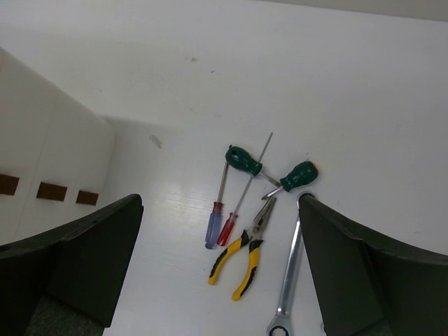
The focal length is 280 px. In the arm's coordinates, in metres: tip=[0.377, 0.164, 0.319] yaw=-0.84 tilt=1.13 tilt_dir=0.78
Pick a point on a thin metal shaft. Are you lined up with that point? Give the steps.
Thin metal shaft: pixel (240, 202)
Going straight down, the gripper lands at: (246, 225)
Offset right in the picture: about -0.009 m
Offset up in the picture: about 0.035 m
Picture right, in the arm's axes = (cos(yaw), sin(yaw)) = (cos(-0.84), sin(-0.84)) = (0.667, -0.745)
Picture up, in the arm's axes = (-sin(yaw), cos(yaw)) = (0.745, 0.667)
Move = offset right * picture right + offset up * picture up = -0.009 * (0.667, -0.745) + 0.035 * (0.745, 0.667) = (0.020, 0.030) m
Target = tip + move = (0.377, 0.164) + (0.020, 0.030) = (0.397, 0.194) m
Length of the move = sqrt(0.020^2 + 0.030^2) = 0.036 m
Lined up (within 0.02 m)? 0.036 >= 0.02, so no
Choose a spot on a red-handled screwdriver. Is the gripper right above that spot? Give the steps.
Red-handled screwdriver: pixel (225, 234)
Going straight down, the gripper lands at: (246, 225)
Offset right in the picture: about -0.032 m
Offset up in the picture: about -0.015 m
Picture right, in the arm's axes = (cos(yaw), sin(yaw)) = (cos(-0.84), sin(-0.84)) = (0.667, -0.745)
Picture up, in the arm's axes = (-sin(yaw), cos(yaw)) = (0.745, 0.667)
Move = offset right * picture right + offset up * picture up = -0.032 * (0.667, -0.745) + (-0.015) * (0.745, 0.667) = (-0.033, 0.014) m
Target = tip + move = (0.377, 0.164) + (-0.033, 0.014) = (0.344, 0.178) m
Length of the move = sqrt((-0.033)^2 + 0.014^2) = 0.036 m
Lined up (within 0.02 m)? 0.036 >= 0.02, so no
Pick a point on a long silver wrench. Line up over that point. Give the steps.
Long silver wrench: pixel (281, 323)
Going straight down, the gripper lands at: (246, 225)
Offset right in the picture: about 0.049 m
Offset up in the picture: about -0.140 m
Picture right, in the arm's axes = (cos(yaw), sin(yaw)) = (cos(-0.84), sin(-0.84)) = (0.667, -0.745)
Picture up, in the arm's axes = (-sin(yaw), cos(yaw)) = (0.745, 0.667)
Move = offset right * picture right + offset up * picture up = 0.049 * (0.667, -0.745) + (-0.140) * (0.745, 0.667) = (-0.072, -0.130) m
Target = tip + move = (0.377, 0.164) + (-0.072, -0.130) = (0.305, 0.034) m
Length of the move = sqrt((-0.072)^2 + (-0.130)^2) = 0.149 m
Lined up before moving (within 0.02 m)? 0.149 >= 0.02, so no
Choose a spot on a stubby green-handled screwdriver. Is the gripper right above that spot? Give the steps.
Stubby green-handled screwdriver: pixel (305, 171)
Going straight down, the gripper lands at: (246, 225)
Offset right in the picture: about 0.092 m
Offset up in the picture: about 0.077 m
Picture right, in the arm's axes = (cos(yaw), sin(yaw)) = (cos(-0.84), sin(-0.84)) = (0.667, -0.745)
Picture up, in the arm's axes = (-sin(yaw), cos(yaw)) = (0.745, 0.667)
Move = offset right * picture right + offset up * picture up = 0.092 * (0.667, -0.745) + 0.077 * (0.745, 0.667) = (0.119, -0.017) m
Target = tip + move = (0.377, 0.164) + (0.119, -0.017) = (0.496, 0.147) m
Length of the move = sqrt(0.119^2 + (-0.017)^2) = 0.120 m
Lined up (within 0.02 m)? 0.120 >= 0.02, so no
